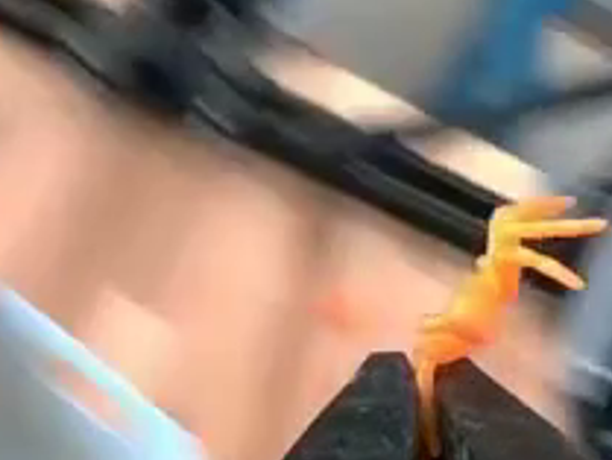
Q1. Under 1800 mm from the camera, the spot at pixel column 399, row 77?
A1. No

Q2. what depth is the spot at pixel column 244, row 109 at
[millimetres]
A2. 736

Q3. What's the range from the camera to the spot at pixel column 206, row 36? [millimetres]
A3. 707

Q4. Tell me how far into the scene the spot at pixel column 361, row 45 sits, measured from the camera. [millimetres]
A4. 2786

Q5. Guess how far the spot at pixel column 449, row 124 is from the lens. [millimetres]
A5. 709

Q6. What depth would a depth sensor at the camera report for the spot at pixel column 221, row 241? [millimetres]
A6. 655

Q7. Quick one: depth of the spot at pixel column 355, row 329? [millimetres]
A7. 649

